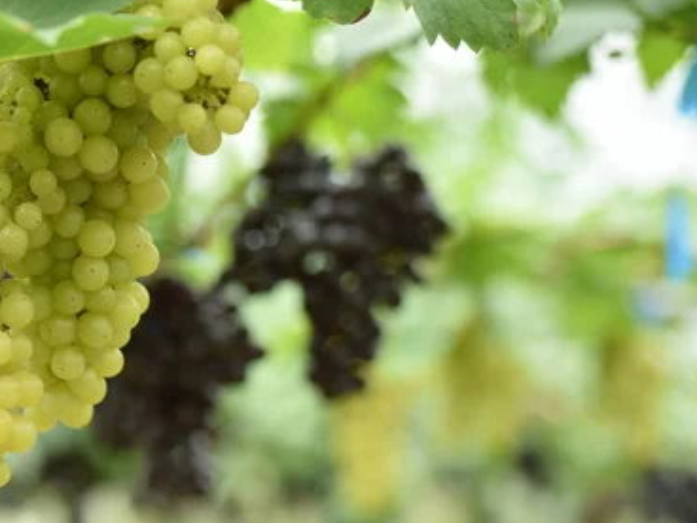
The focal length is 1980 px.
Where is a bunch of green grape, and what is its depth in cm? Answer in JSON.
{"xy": [36, 228], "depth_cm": 80.3}
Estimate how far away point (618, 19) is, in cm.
120.0
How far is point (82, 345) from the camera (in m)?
0.834
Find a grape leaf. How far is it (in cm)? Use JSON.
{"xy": [29, 14], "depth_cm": 77.7}
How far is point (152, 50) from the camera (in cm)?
79.5
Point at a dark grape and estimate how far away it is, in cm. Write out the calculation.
Location: (338, 249)
Opposite edges: (328, 396), (343, 175)
Size in pixels = √((343 − 328)² + (396 − 175)²) = 222 px
Real size ≈ 15.4 cm
Depth = focal length × real size ÷ size in pixels = 1980 × 15.4 ÷ 222 = 137.4 cm
